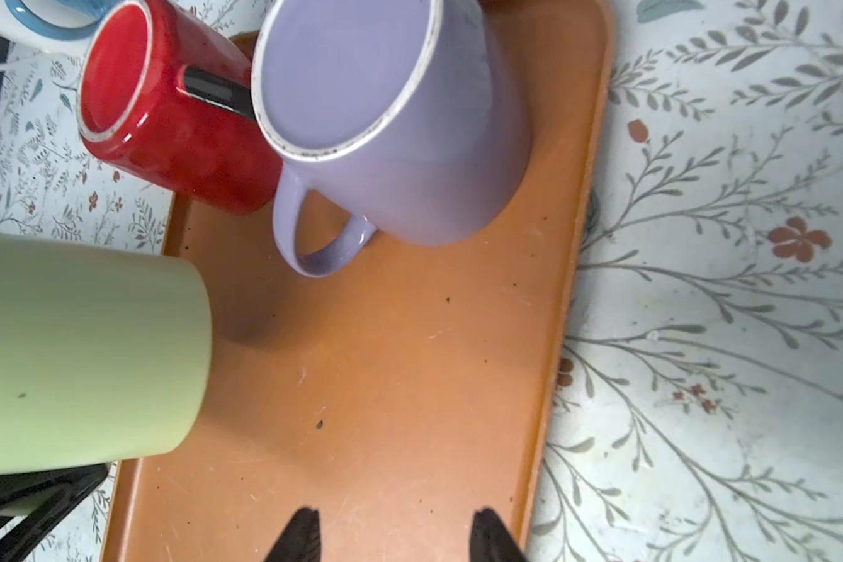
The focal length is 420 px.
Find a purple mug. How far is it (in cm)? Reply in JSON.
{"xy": [390, 106], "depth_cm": 12.1}
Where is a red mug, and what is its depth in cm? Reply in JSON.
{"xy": [167, 121], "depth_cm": 19.8}
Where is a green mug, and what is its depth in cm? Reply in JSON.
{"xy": [4, 352], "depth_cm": 13.3}
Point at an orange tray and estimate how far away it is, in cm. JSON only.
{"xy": [377, 407], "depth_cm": 20.9}
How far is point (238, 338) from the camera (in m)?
0.263
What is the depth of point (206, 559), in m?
0.254
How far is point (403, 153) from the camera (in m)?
0.129
